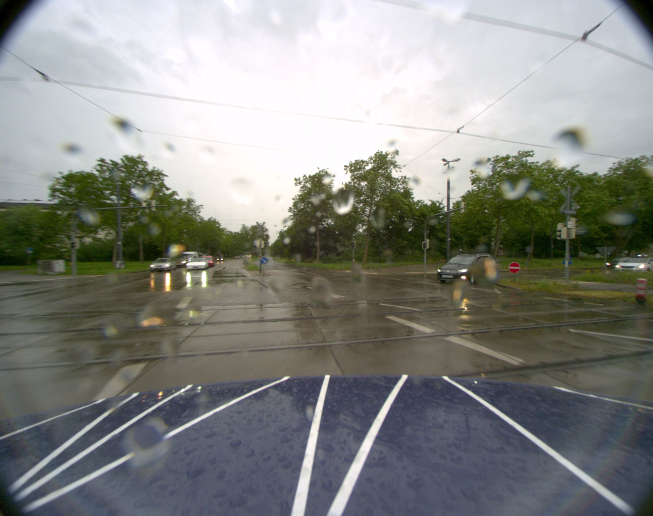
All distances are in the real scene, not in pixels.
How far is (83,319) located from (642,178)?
6007 cm

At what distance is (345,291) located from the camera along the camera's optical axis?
10.7 meters

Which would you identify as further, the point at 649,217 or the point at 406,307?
the point at 649,217

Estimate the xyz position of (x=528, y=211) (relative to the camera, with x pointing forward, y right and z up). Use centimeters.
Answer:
(2295, 2013, 489)

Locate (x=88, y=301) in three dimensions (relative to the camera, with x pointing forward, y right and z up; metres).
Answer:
(8.24, -8.61, -1.47)

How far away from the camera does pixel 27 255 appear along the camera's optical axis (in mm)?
34054

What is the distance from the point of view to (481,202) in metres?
26.2

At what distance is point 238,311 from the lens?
695cm

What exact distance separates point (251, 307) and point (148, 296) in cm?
498

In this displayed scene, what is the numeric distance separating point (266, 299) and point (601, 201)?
47667 millimetres

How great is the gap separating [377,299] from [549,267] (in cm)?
3094

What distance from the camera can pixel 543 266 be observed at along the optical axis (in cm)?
2755

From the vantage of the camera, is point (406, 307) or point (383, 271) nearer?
point (406, 307)

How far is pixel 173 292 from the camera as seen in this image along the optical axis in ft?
33.2

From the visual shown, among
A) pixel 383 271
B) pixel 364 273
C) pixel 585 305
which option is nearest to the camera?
pixel 585 305

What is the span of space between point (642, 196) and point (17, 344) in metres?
57.8

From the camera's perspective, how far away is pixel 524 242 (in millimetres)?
43185

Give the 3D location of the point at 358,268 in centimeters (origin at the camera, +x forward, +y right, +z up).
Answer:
(2490, 330, -90)

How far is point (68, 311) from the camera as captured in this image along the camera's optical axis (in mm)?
6995

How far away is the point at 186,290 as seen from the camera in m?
10.7

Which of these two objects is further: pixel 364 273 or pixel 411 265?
pixel 411 265

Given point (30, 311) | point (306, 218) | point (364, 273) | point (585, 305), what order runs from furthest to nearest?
point (306, 218) → point (364, 273) → point (585, 305) → point (30, 311)

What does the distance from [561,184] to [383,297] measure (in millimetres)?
34782
